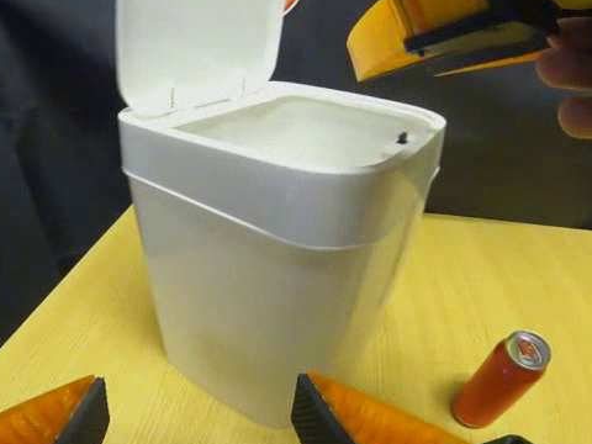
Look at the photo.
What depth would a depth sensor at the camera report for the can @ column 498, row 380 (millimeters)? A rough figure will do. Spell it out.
two hundred ninety-six millimetres
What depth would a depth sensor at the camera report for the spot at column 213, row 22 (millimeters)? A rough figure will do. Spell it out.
two hundred seventy-six millimetres
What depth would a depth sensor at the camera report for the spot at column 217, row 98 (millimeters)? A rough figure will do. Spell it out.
three hundred eighteen millimetres
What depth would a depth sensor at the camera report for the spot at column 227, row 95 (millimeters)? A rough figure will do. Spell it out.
three hundred twenty-seven millimetres
